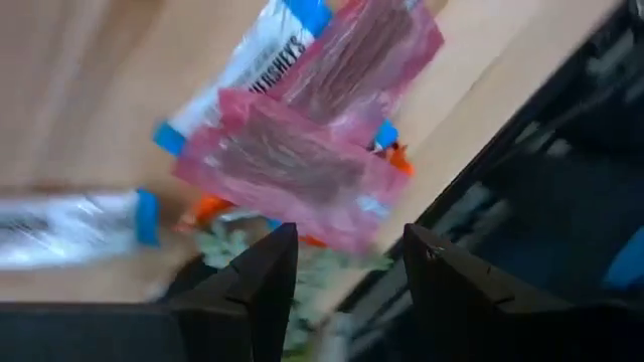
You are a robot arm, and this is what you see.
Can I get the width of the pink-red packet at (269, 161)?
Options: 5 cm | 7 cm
5 cm
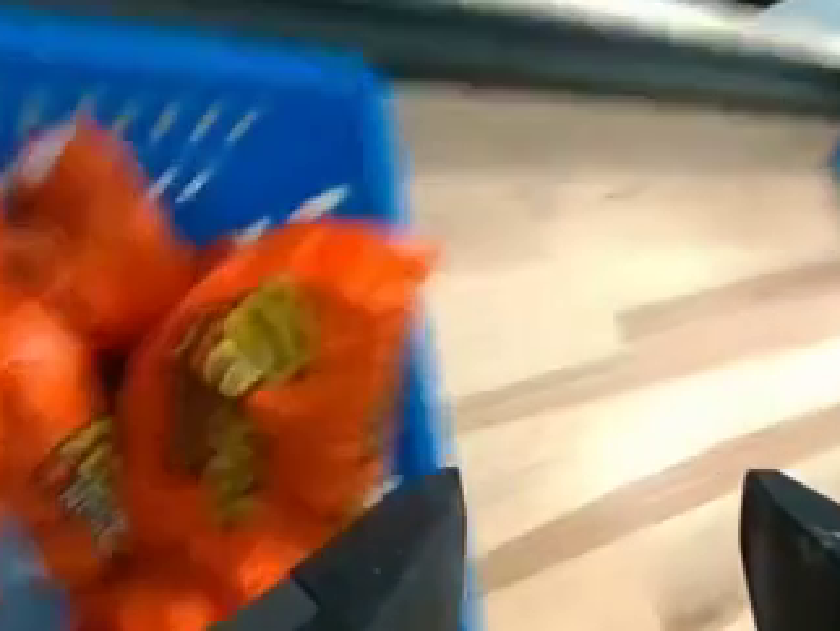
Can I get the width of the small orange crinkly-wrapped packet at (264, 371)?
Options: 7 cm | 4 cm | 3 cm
4 cm
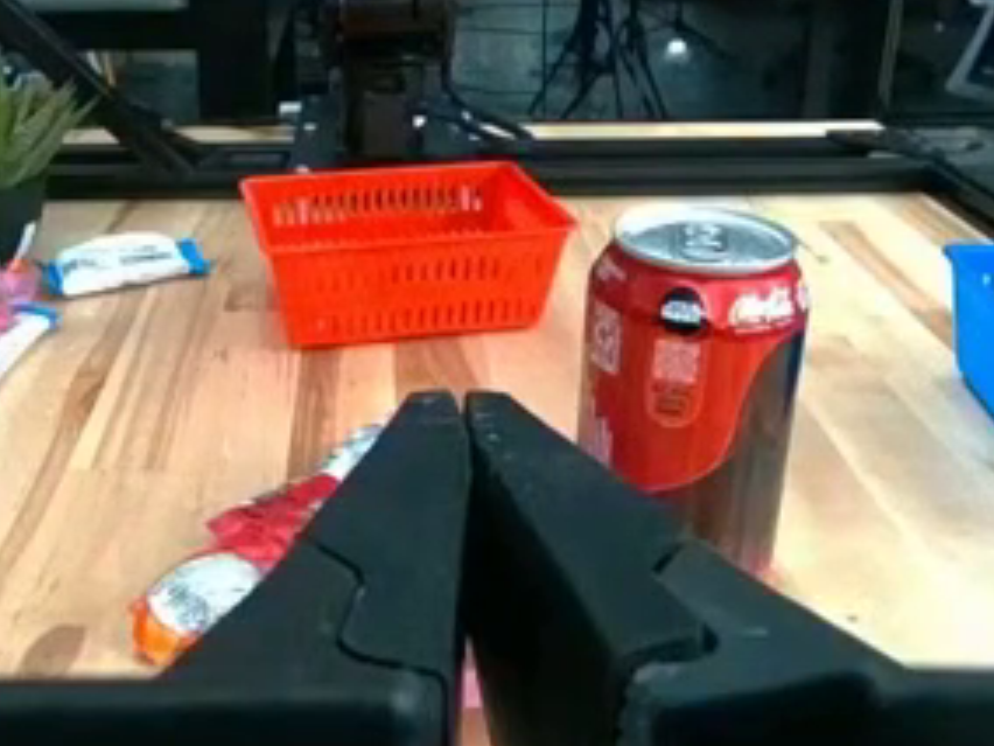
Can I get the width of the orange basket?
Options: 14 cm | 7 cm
14 cm
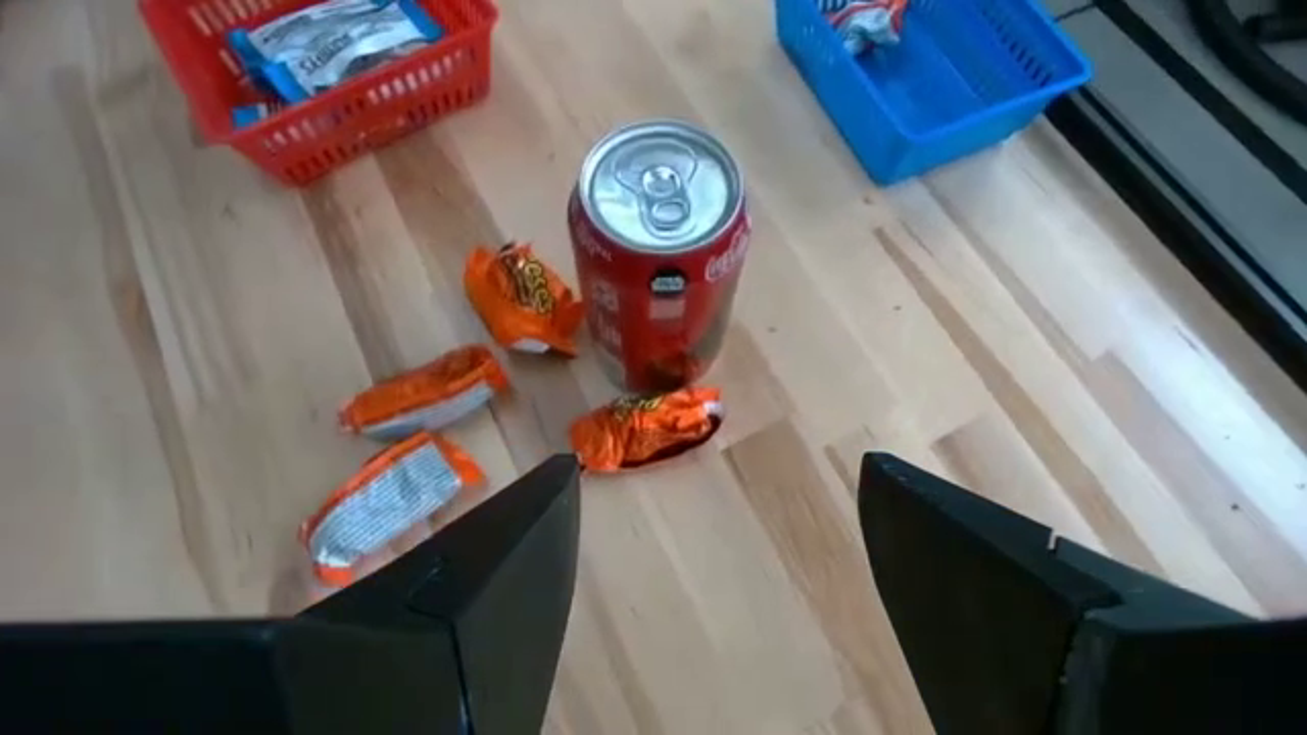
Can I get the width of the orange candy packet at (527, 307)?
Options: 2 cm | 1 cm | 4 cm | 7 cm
4 cm
